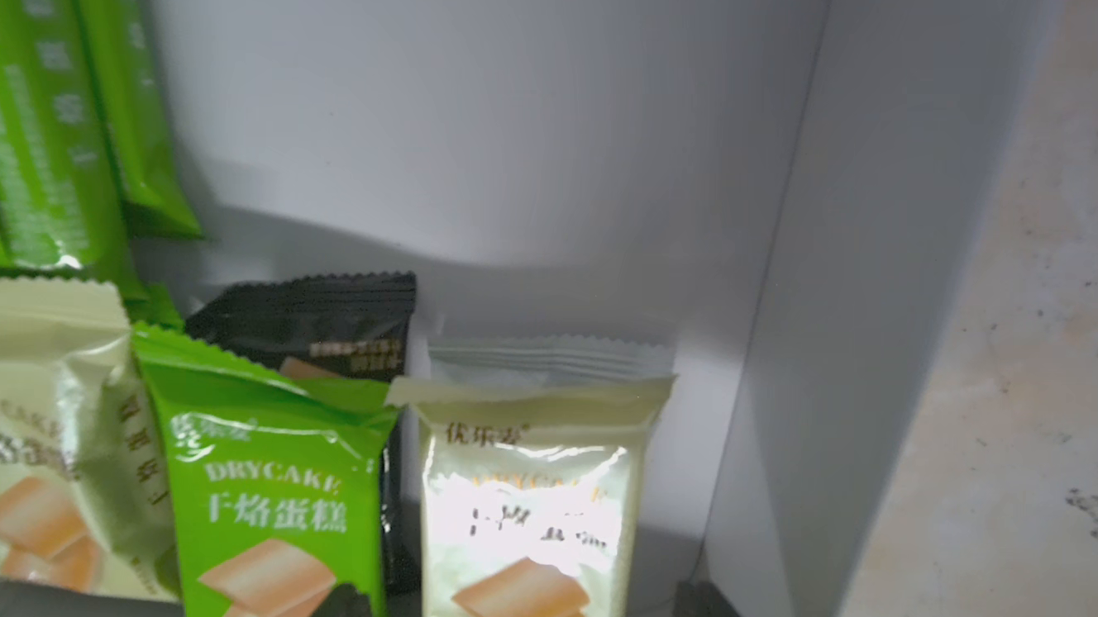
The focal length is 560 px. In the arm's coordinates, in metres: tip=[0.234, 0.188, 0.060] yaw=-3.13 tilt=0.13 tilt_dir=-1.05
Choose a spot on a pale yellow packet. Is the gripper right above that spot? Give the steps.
Pale yellow packet: at (526, 504)
Spot straight below the gripper: (533, 527)
Error right in the image ≈ -0.002 m
Error up in the image ≈ 0.004 m
Image right, in the arm's axes = (cos(yaw), sin(yaw)) = (cos(-3.13), sin(-3.13)) = (-1.000, -0.012)
Image up, in the arm's axes = (-sin(yaw), cos(yaw)) = (0.012, -1.000)
Move = error right × image right + error up × image up = -0.002 × (-1.000, -0.012) + 0.004 × (0.012, -1.000) = (0.002, -0.004) m
Goal = tip + move = (0.234, 0.188) + (0.002, -0.004) = (0.236, 0.184) m
Length of the move = √(0.002² + (-0.004)²) = 0.004 m
Lined up (within 0.02 m)? 0.004 < 0.02, so yes
